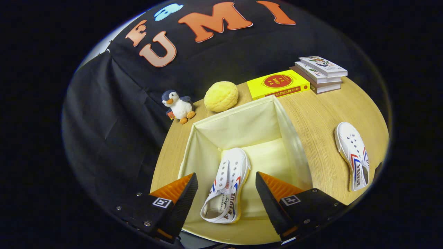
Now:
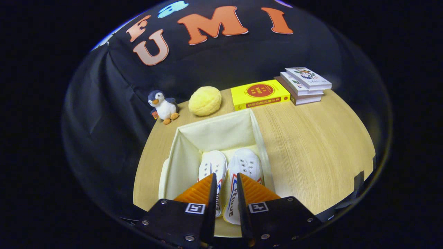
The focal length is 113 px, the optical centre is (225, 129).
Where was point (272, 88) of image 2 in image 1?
[290, 78]
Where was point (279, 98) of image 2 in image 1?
[298, 87]
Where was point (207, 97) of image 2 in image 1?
[223, 91]
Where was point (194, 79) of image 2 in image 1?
[206, 77]
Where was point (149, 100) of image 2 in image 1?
[163, 100]
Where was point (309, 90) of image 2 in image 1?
[328, 77]
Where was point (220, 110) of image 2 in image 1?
[238, 104]
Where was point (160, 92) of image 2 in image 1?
[174, 92]
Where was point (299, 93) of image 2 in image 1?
[318, 81]
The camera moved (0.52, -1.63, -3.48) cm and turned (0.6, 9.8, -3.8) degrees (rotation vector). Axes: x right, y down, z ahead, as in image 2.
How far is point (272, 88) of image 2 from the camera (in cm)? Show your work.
In image 1: (290, 78)
Lens distortion: too large to triangulate
Depth by eye ~ 48.2 cm
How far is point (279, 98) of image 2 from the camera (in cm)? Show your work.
In image 1: (298, 87)
Lens distortion: too large to triangulate
Depth by eye ~ 44.2 cm
